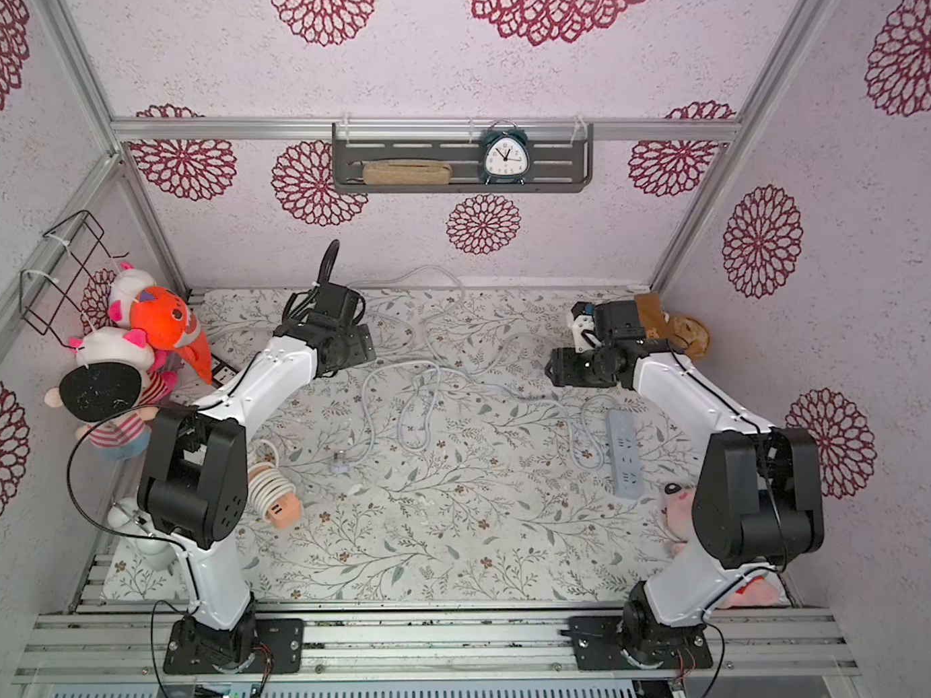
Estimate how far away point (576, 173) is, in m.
0.953
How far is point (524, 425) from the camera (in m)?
1.008
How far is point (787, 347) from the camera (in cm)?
88.0
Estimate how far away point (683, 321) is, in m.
1.045
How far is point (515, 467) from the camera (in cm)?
94.9
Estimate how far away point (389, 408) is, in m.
1.027
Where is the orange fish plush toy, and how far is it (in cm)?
(165, 321), 90.6 cm
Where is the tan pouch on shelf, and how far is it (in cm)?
(375, 171), 89.6 cm
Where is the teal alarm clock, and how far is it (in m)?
(499, 162), 0.916 m
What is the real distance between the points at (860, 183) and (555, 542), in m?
0.718
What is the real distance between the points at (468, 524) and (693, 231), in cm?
81.4
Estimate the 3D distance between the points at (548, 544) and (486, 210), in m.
0.695
